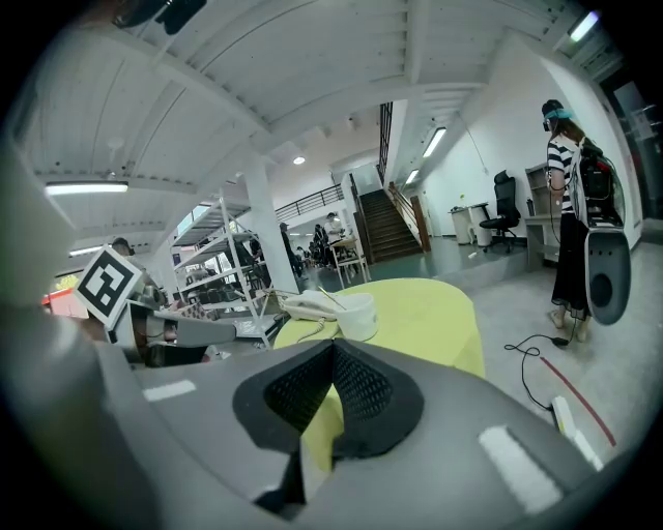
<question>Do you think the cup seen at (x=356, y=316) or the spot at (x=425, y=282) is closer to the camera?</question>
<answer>The cup seen at (x=356, y=316).</answer>
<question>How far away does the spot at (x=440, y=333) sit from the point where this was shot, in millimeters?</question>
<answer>259 millimeters.</answer>
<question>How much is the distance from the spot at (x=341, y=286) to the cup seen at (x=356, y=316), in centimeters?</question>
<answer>213.2 centimeters.</answer>
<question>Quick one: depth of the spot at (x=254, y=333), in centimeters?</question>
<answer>169.3 centimeters.</answer>
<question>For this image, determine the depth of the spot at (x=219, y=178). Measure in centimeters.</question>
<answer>207.0 centimeters.</answer>
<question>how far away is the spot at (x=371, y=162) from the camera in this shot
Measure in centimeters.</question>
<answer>621.3 centimeters.</answer>
